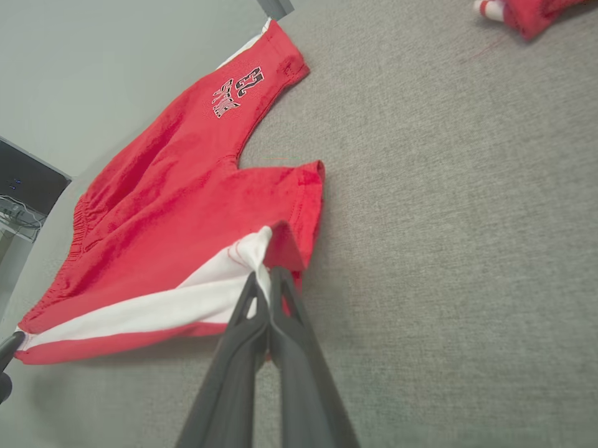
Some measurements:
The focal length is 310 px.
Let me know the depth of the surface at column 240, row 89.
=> 0.317 metres
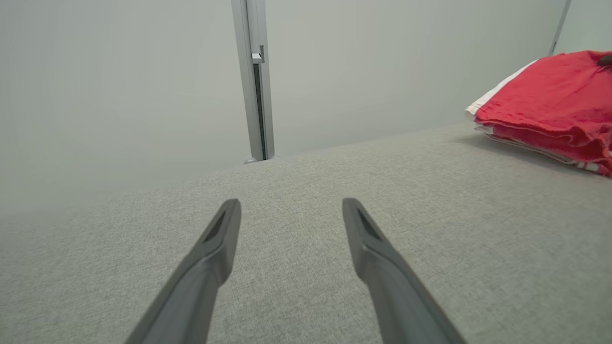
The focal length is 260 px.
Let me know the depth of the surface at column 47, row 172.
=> 0.506 metres
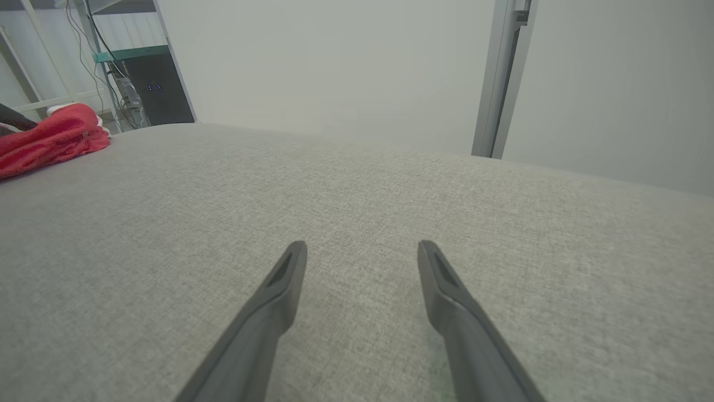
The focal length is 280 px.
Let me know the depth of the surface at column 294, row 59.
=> 0.670 metres
